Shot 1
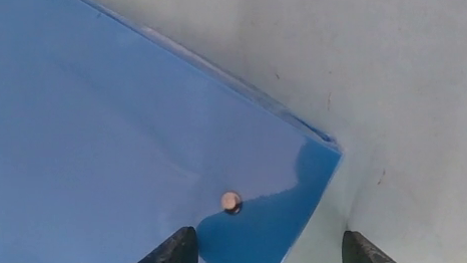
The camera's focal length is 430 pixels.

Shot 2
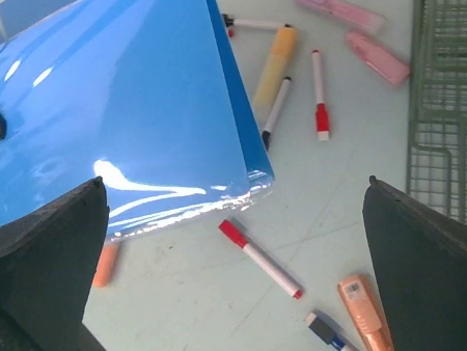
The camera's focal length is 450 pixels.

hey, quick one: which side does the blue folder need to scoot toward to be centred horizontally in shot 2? Right
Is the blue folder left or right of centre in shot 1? Left
